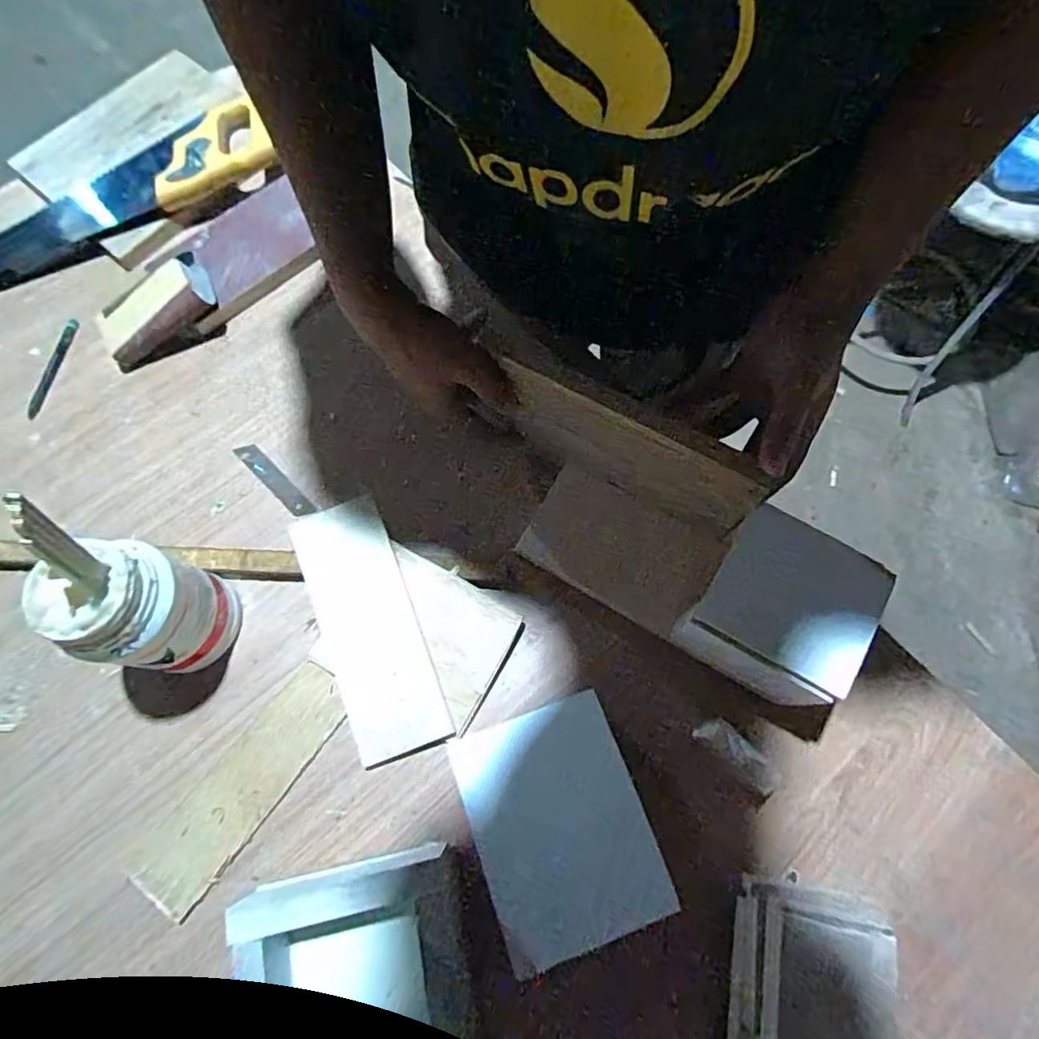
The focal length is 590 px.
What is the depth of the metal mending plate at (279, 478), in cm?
51.4
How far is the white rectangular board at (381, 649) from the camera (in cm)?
45.5
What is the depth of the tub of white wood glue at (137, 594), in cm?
40.0
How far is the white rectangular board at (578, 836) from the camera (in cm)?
40.5
